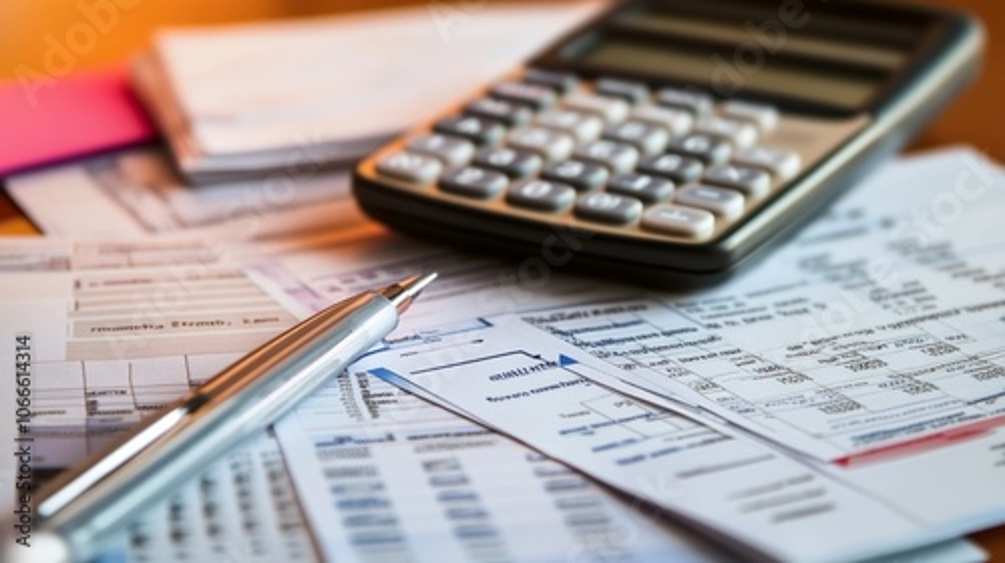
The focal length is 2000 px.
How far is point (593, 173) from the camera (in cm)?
36.6
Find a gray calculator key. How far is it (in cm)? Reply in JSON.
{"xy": [541, 196], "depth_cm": 35.9}
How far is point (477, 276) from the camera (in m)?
0.363
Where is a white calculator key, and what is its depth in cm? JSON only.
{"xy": [678, 220], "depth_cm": 34.8}
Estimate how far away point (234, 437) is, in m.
0.299
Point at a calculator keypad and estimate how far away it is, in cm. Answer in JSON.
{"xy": [601, 153], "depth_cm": 37.3}
